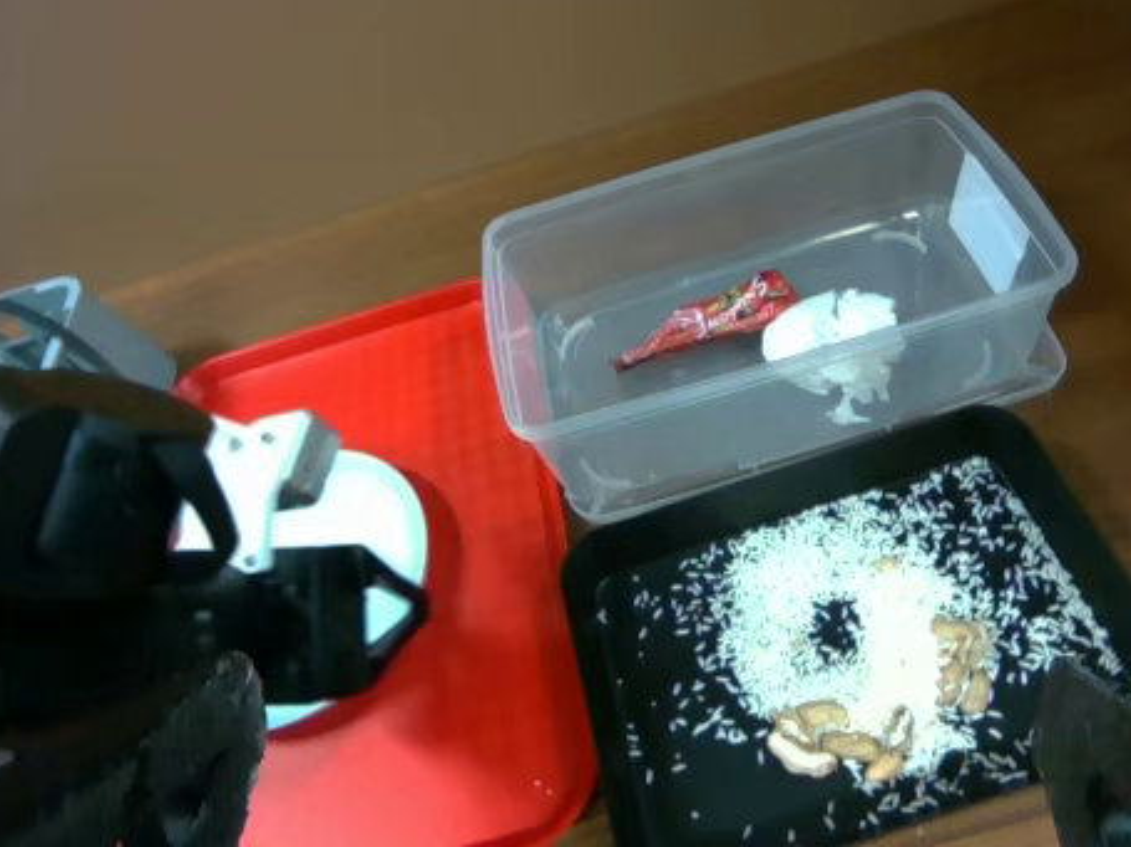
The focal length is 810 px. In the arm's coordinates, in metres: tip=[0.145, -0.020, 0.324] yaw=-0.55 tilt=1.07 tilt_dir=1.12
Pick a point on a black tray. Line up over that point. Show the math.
Black tray: at (741, 786)
Where the gripper would land: below the image
Offset right in the image ≈ -0.014 m
Offset up in the image ≈ 0.052 m
Image right, in the arm's axes = (cos(yaw), sin(yaw)) = (cos(-0.55), sin(-0.55)) = (0.853, -0.523)
Image up, in the arm's axes = (-sin(yaw), cos(yaw)) = (0.523, 0.853)
Move = offset right · image right + offset up · image up = -0.014 · (0.853, -0.523) + 0.052 · (0.523, 0.853) = (0.015, 0.052) m
Target = tip + move = (0.145, -0.020) + (0.015, 0.052) = (0.160, 0.032) m
Length of the move = √(0.015² + 0.052²) = 0.054 m
Lined up before moving (within 0.02 m)? 0.054 ≥ 0.02, so no
